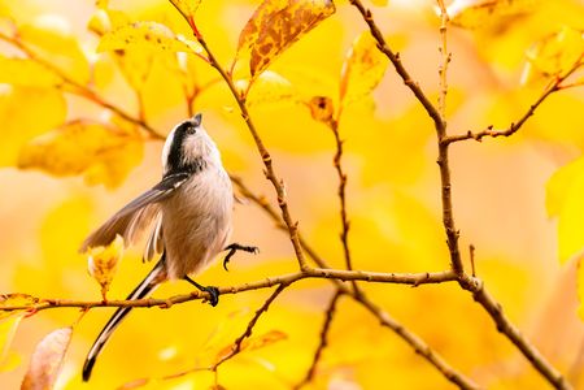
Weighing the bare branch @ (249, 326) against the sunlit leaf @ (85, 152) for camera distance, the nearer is the bare branch.
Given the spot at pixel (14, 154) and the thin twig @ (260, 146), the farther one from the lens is the spot at pixel (14, 154).
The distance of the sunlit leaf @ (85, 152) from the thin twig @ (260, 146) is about 18.1 cm.
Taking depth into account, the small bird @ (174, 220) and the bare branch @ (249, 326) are 13.1 cm apart.
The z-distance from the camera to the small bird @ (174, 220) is 69.7 cm.
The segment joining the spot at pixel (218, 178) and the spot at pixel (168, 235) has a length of 4.0 cm.
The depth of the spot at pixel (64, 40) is 69.4 cm.
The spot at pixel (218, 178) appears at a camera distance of 69.6 cm.
